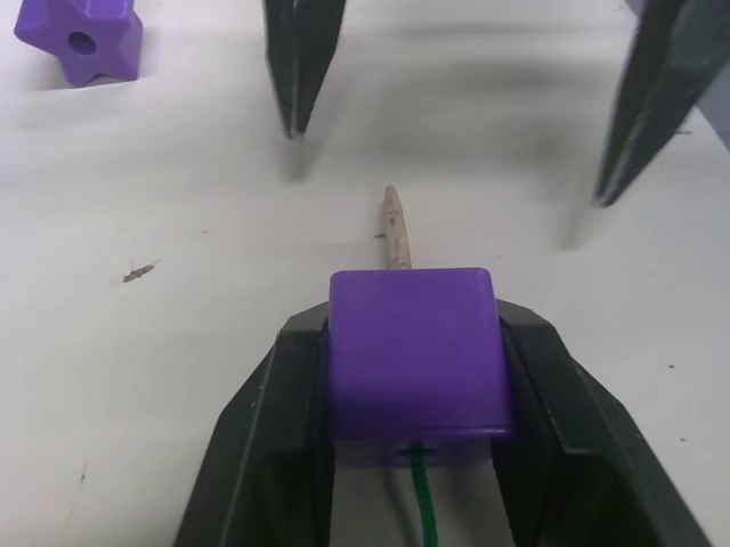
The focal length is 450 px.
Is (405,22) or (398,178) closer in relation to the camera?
(398,178)

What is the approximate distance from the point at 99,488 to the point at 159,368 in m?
0.02

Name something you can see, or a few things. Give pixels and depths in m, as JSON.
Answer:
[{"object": "purple block", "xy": [416, 351], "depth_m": 0.071}]

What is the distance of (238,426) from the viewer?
62 mm

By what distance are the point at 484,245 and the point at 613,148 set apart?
0.114 feet

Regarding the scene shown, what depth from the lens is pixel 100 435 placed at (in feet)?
0.29

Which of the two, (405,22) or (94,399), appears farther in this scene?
(405,22)

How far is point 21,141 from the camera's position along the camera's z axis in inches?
5.31

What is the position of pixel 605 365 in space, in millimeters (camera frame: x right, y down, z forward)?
(51, 20, 94)

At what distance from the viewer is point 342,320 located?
75 mm

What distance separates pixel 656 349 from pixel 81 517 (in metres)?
0.12

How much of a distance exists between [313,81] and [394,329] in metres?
0.07

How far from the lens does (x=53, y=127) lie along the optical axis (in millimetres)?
138

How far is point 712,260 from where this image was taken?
10.7cm

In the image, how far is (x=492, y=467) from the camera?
84mm

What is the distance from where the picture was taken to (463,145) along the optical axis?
0.13 metres

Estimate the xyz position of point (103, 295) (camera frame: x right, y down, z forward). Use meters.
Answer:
(-0.063, 0.006, 0.106)
